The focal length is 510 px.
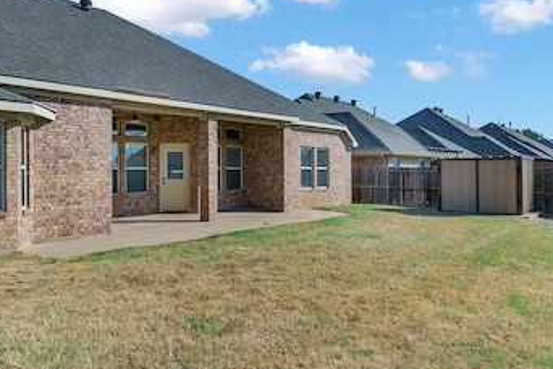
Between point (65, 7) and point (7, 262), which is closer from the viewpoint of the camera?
point (7, 262)

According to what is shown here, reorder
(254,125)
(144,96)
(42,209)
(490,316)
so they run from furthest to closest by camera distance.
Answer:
(254,125), (144,96), (42,209), (490,316)

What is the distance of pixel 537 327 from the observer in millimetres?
5870

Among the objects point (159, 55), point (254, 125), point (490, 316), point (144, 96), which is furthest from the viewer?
point (254, 125)

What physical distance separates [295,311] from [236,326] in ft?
2.91

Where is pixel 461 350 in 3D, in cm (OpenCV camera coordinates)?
(170, 154, 505)

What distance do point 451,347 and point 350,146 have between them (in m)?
20.1

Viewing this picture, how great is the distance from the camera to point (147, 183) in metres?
16.8

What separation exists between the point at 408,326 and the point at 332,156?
17327mm

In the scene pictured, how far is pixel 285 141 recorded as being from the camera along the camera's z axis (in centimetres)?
1877

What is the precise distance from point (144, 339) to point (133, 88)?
9171 mm

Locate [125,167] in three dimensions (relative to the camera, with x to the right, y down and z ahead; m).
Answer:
(-4.88, -0.55, 16.07)

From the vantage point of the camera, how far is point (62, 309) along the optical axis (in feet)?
19.6

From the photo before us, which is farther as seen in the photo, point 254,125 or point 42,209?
point 254,125

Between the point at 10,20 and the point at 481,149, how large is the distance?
3568 centimetres

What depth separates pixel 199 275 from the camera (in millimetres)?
7962

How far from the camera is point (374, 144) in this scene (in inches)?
1095

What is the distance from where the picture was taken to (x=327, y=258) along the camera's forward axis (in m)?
9.61

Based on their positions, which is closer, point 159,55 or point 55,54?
point 55,54

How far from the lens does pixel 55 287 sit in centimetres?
704

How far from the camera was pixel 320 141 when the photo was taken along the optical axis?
72.1ft

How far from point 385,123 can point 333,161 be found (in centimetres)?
1213

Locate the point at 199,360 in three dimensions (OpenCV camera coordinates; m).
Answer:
(-0.70, 1.56, 4.57)
